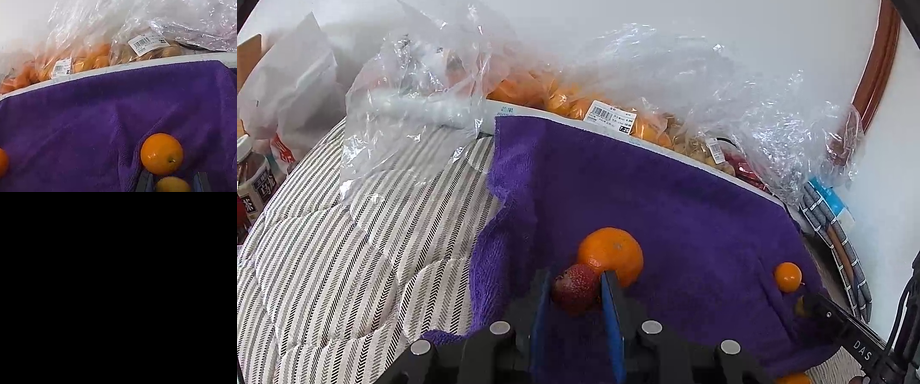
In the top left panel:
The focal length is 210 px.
The actual distance between point [112, 49] and point [191, 165] is close to 233 mm.
When point [191, 165] and point [142, 128] are compared by distance to the camera, the closer is point [191, 165].
Straight-line distance, point [167, 129] to point [142, 32]: 178 mm.
The distance from point [142, 128] to point [98, 61] is 173 mm.
Point [98, 61] and point [167, 129] differ in depth, and the closer of them is point [167, 129].
Measured from the camera, the closer of point [74, 8] and point [112, 49] is point [112, 49].
Relative to the camera, point [142, 32] sits at a depth of 304 mm.
